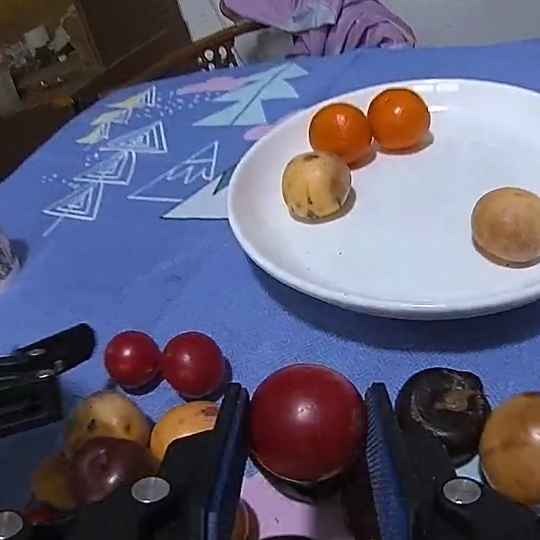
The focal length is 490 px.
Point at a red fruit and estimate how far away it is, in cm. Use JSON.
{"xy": [306, 412], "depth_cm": 11.2}
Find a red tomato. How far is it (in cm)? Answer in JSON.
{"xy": [134, 358], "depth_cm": 24.0}
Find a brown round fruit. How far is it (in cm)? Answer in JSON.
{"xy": [529, 445], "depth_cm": 14.9}
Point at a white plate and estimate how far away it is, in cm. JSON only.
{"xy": [400, 253], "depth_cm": 27.7}
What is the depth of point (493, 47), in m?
0.483
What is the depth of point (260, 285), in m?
0.293
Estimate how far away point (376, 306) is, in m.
0.214
